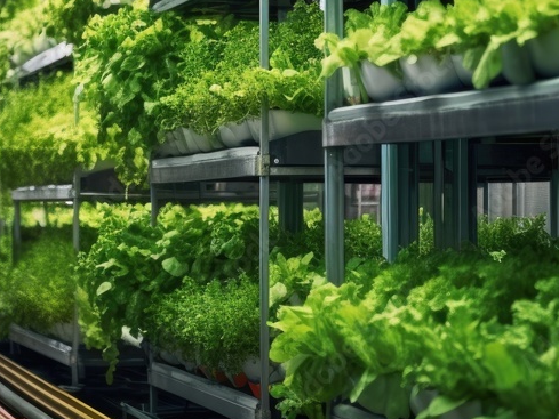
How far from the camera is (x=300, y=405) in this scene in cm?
489

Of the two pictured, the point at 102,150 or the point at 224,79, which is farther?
the point at 102,150

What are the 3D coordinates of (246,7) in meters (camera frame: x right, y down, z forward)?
(-0.18, -1.12, 7.09)

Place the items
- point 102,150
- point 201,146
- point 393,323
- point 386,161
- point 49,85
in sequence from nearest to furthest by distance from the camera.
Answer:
1. point 393,323
2. point 386,161
3. point 201,146
4. point 102,150
5. point 49,85

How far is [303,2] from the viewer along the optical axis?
19.7 feet

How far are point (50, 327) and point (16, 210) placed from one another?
1.72m

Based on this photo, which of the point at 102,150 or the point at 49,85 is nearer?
the point at 102,150

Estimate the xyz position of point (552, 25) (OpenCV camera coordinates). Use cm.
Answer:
(69, -47, 324)

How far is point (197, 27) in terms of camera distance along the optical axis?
719cm

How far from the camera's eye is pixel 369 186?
12578mm

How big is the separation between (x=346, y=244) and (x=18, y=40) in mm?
5515

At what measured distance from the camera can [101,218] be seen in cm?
869

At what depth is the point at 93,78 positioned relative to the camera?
7.43m

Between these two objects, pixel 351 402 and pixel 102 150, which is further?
pixel 102 150

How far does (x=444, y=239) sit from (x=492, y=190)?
6235mm

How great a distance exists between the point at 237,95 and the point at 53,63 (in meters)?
4.70

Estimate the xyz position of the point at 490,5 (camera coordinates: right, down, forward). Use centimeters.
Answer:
(57, -55, 344)

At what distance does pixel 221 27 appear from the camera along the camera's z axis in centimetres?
722

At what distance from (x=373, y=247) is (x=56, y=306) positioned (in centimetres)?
343

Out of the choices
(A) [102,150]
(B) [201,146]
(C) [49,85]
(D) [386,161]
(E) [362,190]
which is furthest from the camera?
(E) [362,190]

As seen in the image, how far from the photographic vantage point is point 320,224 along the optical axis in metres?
6.63

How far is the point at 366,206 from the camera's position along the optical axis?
1272 cm

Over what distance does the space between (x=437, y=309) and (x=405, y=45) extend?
814 millimetres
